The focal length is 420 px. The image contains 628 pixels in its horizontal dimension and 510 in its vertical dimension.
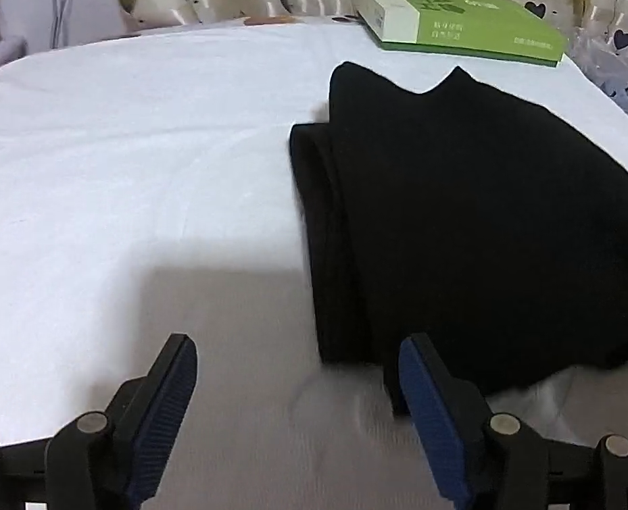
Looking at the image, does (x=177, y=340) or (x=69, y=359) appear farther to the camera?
(x=69, y=359)

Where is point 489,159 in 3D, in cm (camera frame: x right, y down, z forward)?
(10.1, -5.4, 21.9)

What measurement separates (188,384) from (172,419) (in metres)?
0.017

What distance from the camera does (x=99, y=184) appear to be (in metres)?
0.228

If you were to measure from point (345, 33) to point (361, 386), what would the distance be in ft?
1.283

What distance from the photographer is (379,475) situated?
133mm

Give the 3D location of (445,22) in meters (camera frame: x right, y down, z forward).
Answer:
(0.138, -0.236, 0.365)

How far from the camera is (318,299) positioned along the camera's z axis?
17.5cm

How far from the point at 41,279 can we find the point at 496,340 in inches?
8.44

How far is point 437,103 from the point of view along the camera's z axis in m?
0.257

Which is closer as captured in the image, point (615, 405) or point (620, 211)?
point (615, 405)

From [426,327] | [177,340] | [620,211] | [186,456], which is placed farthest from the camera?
[620,211]

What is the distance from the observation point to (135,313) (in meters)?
0.171

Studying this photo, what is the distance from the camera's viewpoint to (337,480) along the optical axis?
0.430 ft

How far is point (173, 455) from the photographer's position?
0.435ft

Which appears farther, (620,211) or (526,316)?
(620,211)

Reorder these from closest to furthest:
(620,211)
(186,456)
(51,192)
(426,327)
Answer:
(186,456)
(426,327)
(620,211)
(51,192)

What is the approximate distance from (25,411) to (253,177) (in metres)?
0.173

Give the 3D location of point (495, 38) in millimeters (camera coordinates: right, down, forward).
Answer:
(201, -233, 378)

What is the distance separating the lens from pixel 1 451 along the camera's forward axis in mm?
62

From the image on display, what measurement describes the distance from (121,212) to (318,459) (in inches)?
6.47

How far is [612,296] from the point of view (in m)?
0.164

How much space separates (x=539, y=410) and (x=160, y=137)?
0.892 ft
